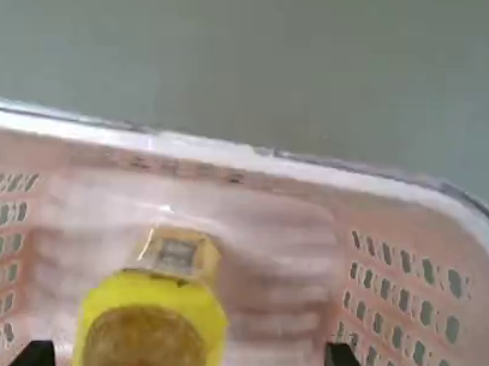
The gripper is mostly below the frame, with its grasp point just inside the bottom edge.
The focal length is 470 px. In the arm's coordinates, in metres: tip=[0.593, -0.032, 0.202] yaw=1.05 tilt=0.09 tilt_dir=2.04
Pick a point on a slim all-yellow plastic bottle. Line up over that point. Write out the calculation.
Slim all-yellow plastic bottle: at (145, 358)
Going straight down, the gripper lands at: (193, 330)
Error right in the image ≈ -0.016 m
Error up in the image ≈ -0.002 m
Image right, in the arm's axes = (cos(yaw), sin(yaw)) = (cos(1.05), sin(1.05)) = (0.498, 0.867)
Image up, in the arm's axes = (-sin(yaw), cos(yaw)) = (-0.867, 0.498)
Move = error right × image right + error up × image up = -0.016 × (0.498, 0.867) + (-0.002) × (-0.867, 0.498) = (-0.006, -0.015) m
New position = tip + move = (0.593, -0.032) + (-0.006, -0.015) = (0.587, -0.047) m
Length of the move = √((-0.006)² + (-0.015)²) = 0.016 m
Already lined up (within 0.02 m)? 0.016 < 0.02, so yes
